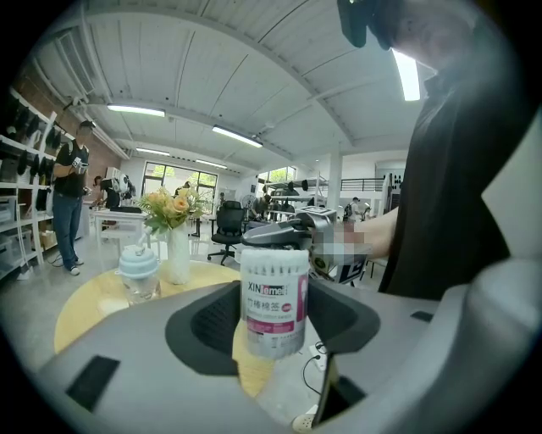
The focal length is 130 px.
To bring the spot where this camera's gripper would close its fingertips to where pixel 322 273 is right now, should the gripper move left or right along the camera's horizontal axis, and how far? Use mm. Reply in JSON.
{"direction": "right", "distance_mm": 69}

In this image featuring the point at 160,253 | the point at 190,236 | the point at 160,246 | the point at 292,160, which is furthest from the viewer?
the point at 292,160

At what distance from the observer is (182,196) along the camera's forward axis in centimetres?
30.3

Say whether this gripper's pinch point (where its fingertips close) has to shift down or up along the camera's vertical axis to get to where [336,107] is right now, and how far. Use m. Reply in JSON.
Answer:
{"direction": "up", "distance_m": 1.928}

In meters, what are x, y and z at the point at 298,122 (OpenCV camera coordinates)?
(0.566, -1.987, 2.226)

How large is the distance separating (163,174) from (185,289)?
18.955ft

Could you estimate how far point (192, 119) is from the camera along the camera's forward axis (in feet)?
6.500

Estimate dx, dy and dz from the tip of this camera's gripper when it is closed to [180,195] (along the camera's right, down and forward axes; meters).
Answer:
(-0.252, -0.118, 0.192)

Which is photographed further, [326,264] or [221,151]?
[221,151]

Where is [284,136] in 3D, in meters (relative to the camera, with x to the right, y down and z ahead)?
(0.327, -2.044, 2.841)

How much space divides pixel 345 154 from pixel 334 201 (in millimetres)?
1236

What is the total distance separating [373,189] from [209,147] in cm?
596.4

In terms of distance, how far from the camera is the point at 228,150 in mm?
3865

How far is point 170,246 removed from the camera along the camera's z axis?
1.025ft

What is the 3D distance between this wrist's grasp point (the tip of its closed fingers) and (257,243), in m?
0.070

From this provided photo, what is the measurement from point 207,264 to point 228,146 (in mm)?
4072

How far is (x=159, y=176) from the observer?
3.943 metres

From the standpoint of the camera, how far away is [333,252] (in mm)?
158

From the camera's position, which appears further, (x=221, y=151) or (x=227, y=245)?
(x=221, y=151)

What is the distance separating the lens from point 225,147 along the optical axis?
3.702 meters

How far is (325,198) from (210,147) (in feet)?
12.664

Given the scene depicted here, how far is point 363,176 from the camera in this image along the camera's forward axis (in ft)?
13.219

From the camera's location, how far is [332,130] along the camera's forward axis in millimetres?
2229

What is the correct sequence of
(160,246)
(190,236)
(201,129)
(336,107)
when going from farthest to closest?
(190,236) → (201,129) → (160,246) → (336,107)

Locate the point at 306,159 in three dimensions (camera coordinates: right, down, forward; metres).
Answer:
(1.049, -1.776, 3.539)

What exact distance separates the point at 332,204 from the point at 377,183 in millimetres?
2920

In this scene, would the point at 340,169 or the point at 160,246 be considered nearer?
the point at 160,246
